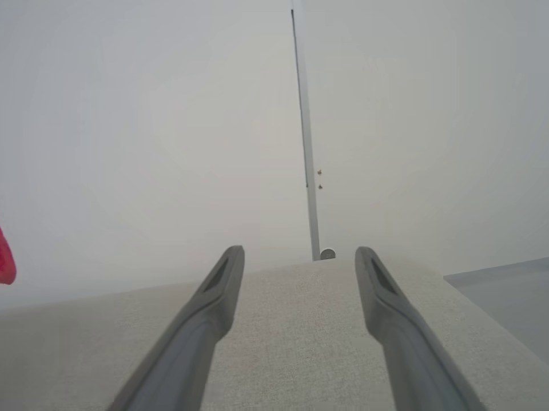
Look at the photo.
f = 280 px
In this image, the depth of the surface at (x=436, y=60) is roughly 64.4 centimeters.
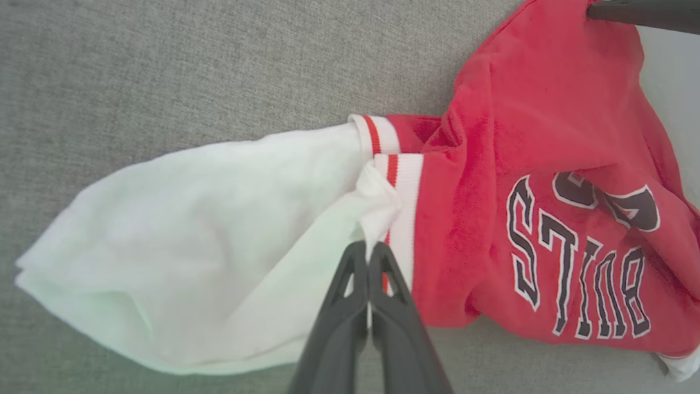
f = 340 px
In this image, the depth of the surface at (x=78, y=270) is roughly 10.8 centimeters.
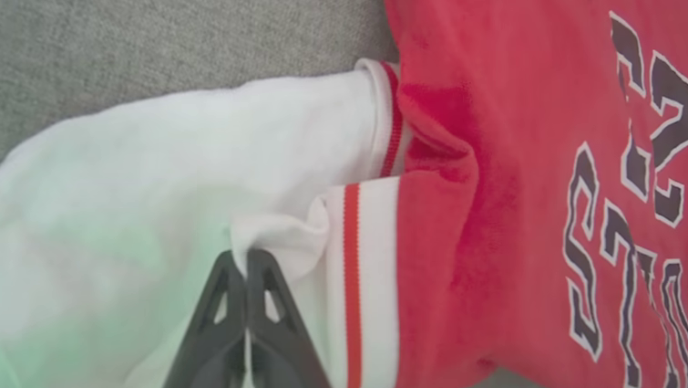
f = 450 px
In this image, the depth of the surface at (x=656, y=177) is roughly 24.2 centimeters.
